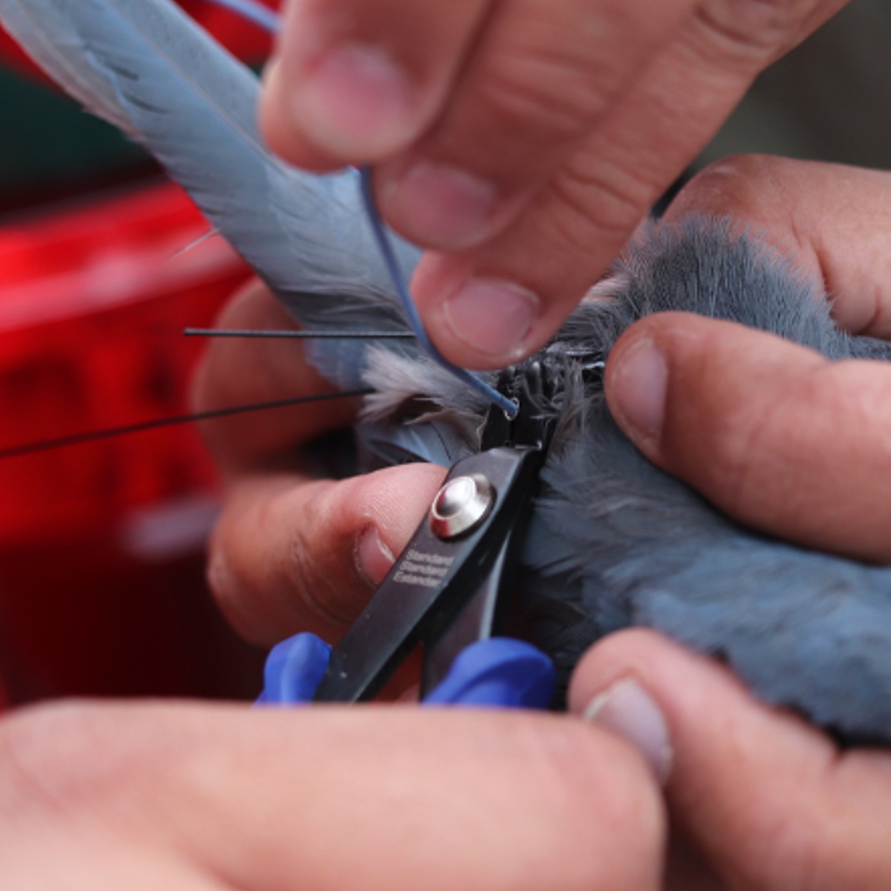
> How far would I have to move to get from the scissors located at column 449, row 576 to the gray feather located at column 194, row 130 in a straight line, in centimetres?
6.1cm.
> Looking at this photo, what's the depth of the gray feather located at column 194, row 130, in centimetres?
16.4cm.
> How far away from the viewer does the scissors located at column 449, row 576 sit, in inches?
5.4in.
